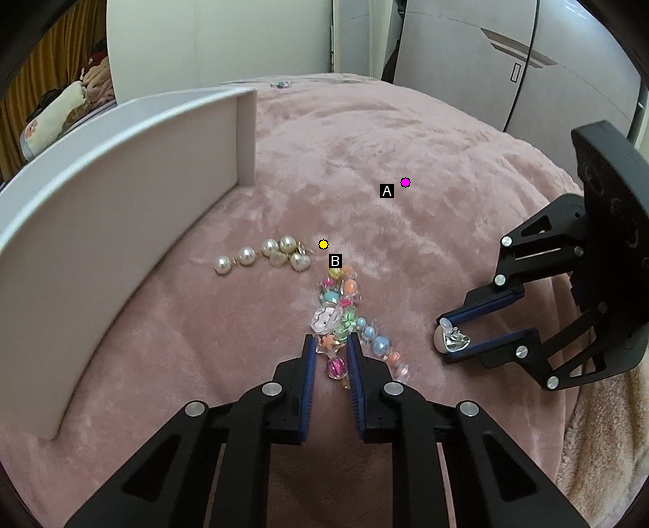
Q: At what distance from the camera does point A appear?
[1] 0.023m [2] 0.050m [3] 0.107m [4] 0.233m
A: 4
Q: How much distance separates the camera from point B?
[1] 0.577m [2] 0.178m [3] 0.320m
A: 2
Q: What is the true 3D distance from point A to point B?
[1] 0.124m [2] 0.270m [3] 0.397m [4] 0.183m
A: 1
